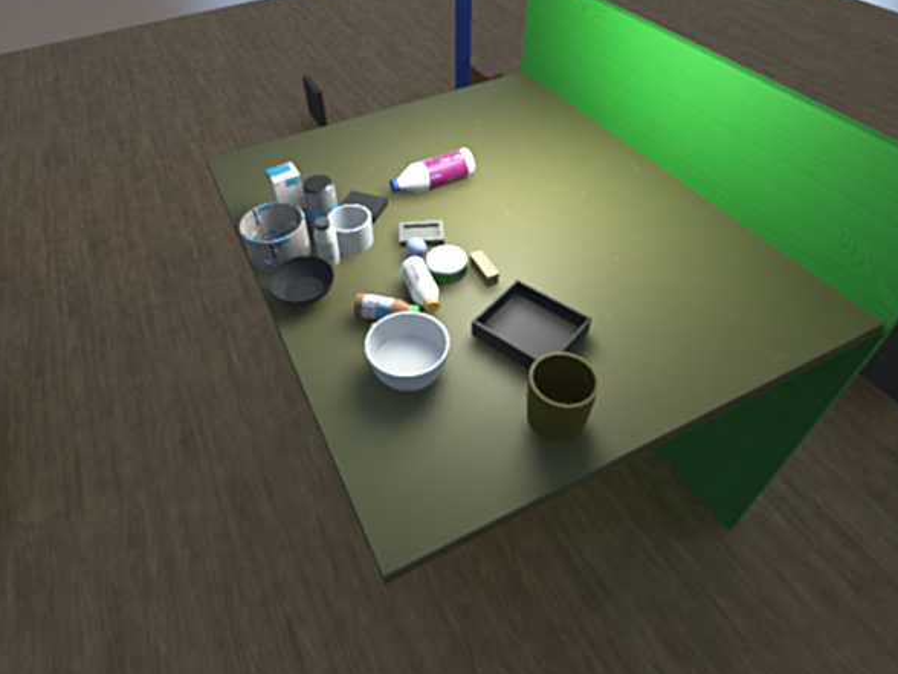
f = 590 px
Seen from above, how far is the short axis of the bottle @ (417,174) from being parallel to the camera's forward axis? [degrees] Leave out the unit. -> 27
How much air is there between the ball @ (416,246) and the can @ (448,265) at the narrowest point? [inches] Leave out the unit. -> 0.6
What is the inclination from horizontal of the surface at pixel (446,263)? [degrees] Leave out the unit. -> 1
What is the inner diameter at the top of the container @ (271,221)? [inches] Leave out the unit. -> 5.0
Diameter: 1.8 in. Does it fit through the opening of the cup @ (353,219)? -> Yes.
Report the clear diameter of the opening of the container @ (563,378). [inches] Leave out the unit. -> 3.7
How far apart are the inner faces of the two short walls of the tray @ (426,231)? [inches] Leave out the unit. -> 3.1
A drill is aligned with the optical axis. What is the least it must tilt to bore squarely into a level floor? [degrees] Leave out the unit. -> 41
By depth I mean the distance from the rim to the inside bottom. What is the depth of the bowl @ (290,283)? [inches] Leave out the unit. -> 1.4
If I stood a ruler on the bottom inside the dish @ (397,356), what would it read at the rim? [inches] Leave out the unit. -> 1.9
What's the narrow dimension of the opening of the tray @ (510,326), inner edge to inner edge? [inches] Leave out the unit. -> 5.2
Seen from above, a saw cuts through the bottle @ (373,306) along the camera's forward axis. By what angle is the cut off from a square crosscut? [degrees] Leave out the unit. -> 13
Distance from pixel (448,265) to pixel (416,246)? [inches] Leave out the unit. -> 3.3
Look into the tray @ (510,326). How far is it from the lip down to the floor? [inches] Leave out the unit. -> 1.3
